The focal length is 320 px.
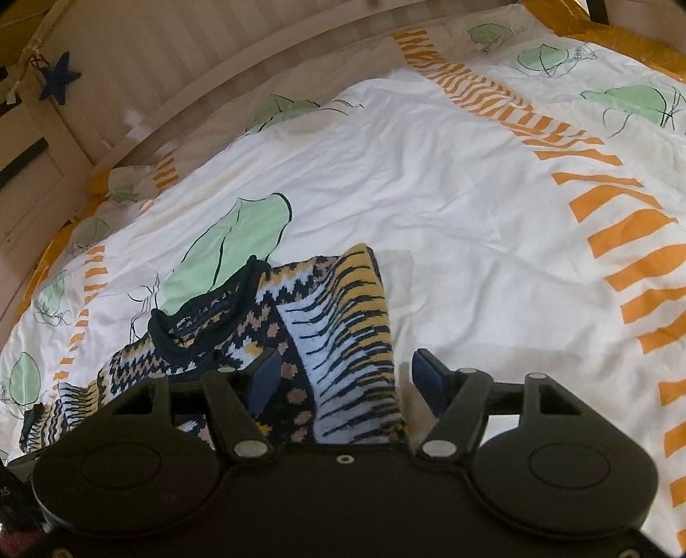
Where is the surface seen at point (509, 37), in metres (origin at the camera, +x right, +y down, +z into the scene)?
(0.399, -0.598, 0.537)

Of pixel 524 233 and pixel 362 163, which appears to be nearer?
pixel 524 233

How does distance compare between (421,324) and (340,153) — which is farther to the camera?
(340,153)

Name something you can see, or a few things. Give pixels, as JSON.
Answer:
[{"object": "dark blue star", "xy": [59, 77]}]

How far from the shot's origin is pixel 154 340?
32.8 centimetres

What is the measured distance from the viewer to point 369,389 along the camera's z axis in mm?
166

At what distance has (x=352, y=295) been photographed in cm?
20.9

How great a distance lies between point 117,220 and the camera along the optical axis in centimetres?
77.3

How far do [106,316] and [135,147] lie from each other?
89.6 cm

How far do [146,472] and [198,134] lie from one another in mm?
996

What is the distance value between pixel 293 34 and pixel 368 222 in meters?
0.87

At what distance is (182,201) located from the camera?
1.802 feet

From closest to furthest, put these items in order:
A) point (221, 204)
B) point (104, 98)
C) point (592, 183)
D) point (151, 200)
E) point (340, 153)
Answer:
point (592, 183)
point (340, 153)
point (221, 204)
point (151, 200)
point (104, 98)

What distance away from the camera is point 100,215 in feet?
2.59

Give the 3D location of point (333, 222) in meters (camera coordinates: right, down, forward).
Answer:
(-0.013, -0.057, 0.307)

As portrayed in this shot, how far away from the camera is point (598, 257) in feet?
0.51

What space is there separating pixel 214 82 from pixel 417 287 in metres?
1.05

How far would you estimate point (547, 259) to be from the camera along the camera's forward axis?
0.18m
